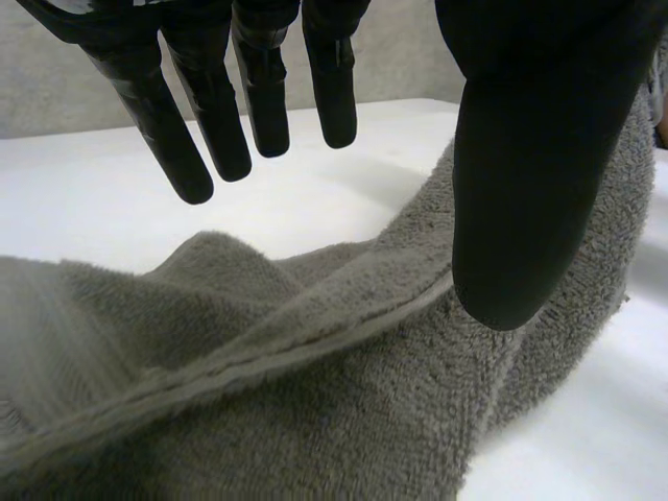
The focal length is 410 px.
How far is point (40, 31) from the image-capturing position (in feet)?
1.806

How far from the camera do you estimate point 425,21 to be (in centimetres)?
93.7

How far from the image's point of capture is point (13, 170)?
47.5cm

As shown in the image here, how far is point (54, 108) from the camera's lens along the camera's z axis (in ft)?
1.946

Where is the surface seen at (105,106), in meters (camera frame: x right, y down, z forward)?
(-0.356, -0.229, 0.631)

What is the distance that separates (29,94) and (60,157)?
13.1 cm

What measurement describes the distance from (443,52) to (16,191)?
0.946m

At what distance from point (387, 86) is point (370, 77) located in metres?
0.059

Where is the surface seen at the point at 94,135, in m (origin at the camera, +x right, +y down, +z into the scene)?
(-0.364, -0.180, 0.614)

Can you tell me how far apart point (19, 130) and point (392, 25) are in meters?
0.730

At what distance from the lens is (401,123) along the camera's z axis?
0.761m

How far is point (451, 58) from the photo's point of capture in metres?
1.040

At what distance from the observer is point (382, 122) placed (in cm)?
76.7

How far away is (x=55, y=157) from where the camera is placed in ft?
1.721

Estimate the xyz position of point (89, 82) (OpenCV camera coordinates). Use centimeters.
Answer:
(-36.7, -25.5, 60.6)

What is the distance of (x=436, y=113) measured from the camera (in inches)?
33.79
